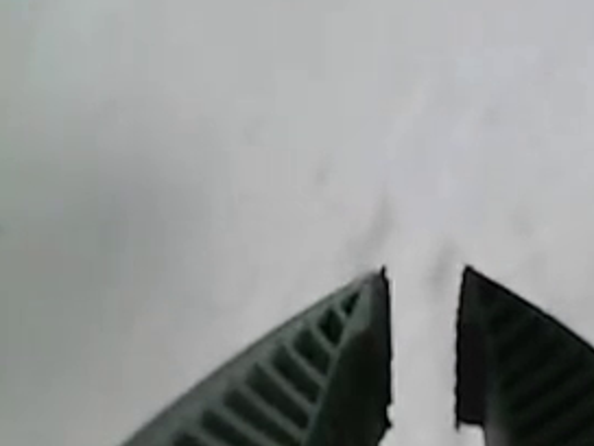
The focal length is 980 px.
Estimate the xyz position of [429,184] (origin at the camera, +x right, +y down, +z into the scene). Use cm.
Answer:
(3.6, -1.0, 26.9)

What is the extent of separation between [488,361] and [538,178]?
16.3cm

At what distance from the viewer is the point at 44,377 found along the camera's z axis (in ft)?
0.821

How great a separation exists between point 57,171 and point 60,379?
0.056 m

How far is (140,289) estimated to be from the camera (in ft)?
0.848

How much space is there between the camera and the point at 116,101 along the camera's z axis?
282mm

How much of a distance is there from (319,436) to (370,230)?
16.3 cm

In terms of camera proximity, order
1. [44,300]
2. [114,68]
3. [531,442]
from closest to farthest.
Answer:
[531,442]
[44,300]
[114,68]

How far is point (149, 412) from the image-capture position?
24.5 centimetres

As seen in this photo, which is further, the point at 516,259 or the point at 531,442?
the point at 516,259

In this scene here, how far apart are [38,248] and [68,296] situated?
0.016 m

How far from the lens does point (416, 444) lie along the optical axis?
240mm

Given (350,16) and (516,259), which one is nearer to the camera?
(516,259)

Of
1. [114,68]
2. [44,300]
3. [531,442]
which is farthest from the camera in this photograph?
[114,68]

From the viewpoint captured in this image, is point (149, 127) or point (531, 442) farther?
point (149, 127)

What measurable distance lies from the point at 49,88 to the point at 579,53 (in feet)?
0.501

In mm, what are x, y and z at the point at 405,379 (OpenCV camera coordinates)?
(27, 38, 246)

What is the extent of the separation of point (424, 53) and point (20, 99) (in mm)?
113

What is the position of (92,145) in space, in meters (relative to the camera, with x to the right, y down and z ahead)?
(-0.054, -0.021, 0.277)

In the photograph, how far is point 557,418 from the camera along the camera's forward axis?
102mm

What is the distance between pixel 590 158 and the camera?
0.270 metres

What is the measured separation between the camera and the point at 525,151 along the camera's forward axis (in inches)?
10.71

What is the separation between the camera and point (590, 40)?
0.288m
